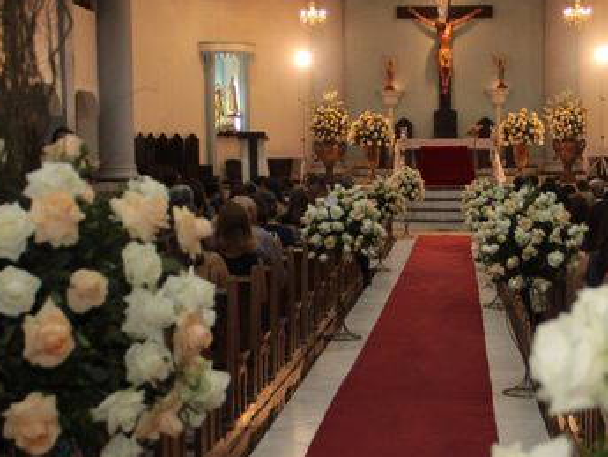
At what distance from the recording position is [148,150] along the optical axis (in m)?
24.6

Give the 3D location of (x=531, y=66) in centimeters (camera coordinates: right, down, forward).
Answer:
(481, -343, 2937)

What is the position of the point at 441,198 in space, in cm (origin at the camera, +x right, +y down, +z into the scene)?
(258, -57, 2607)

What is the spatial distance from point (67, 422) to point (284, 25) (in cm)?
2553

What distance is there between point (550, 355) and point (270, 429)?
6321mm

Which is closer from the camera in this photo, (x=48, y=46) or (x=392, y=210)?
(x=48, y=46)

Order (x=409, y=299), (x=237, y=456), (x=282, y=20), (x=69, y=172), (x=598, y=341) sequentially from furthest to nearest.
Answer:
(x=282, y=20) > (x=409, y=299) > (x=237, y=456) > (x=69, y=172) > (x=598, y=341)

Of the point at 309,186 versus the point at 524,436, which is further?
the point at 309,186

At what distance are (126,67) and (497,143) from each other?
7.39 metres

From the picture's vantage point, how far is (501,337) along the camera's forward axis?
11331 mm

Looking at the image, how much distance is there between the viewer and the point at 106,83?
24.0 meters

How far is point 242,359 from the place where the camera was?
7.15 m

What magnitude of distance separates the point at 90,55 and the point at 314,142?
18.0 feet

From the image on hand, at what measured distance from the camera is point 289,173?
28373mm

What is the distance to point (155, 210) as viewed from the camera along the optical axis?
12.4 ft

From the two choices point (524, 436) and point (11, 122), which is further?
point (524, 436)

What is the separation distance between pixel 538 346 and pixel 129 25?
74.5 feet

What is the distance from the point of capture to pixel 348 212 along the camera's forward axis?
11.7 m

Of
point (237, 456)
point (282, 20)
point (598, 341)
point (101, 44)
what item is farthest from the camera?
point (282, 20)

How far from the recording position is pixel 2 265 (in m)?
3.59

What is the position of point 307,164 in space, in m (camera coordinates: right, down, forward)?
(0.08, -1.30, 28.64)

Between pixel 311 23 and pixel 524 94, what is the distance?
489 centimetres

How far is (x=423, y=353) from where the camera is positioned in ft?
34.5
